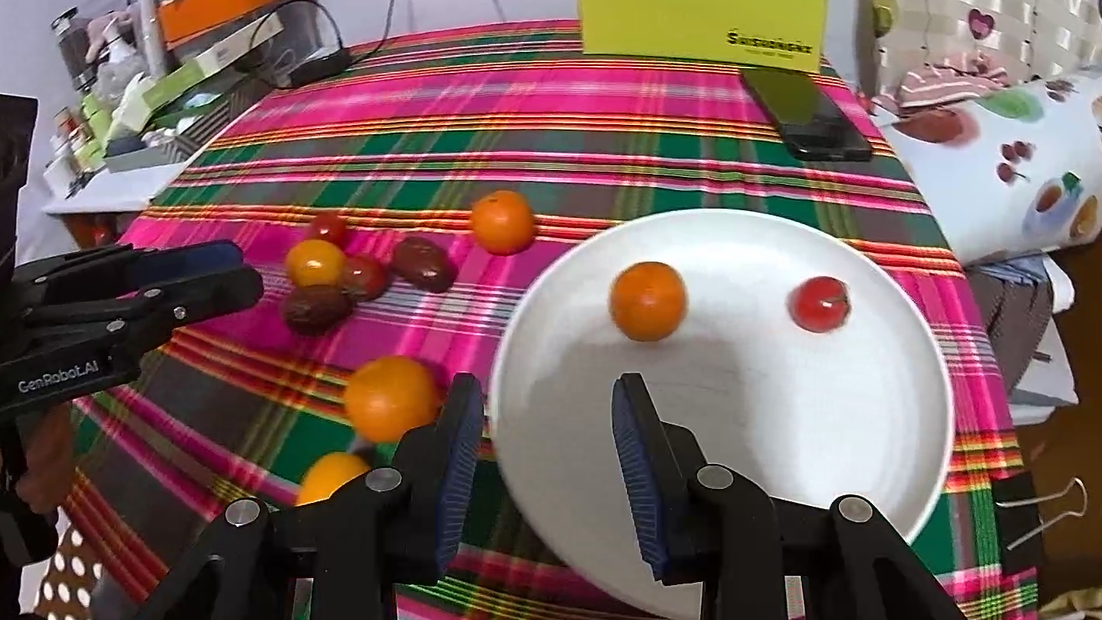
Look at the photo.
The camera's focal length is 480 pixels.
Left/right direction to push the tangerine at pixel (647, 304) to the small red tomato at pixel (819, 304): right.
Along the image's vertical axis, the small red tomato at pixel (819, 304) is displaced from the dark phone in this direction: down.
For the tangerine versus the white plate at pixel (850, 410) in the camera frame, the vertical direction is up.
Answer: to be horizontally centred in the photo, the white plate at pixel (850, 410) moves left.
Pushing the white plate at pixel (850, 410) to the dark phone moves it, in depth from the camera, farther
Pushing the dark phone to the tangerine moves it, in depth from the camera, closer
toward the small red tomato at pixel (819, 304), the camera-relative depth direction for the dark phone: closer
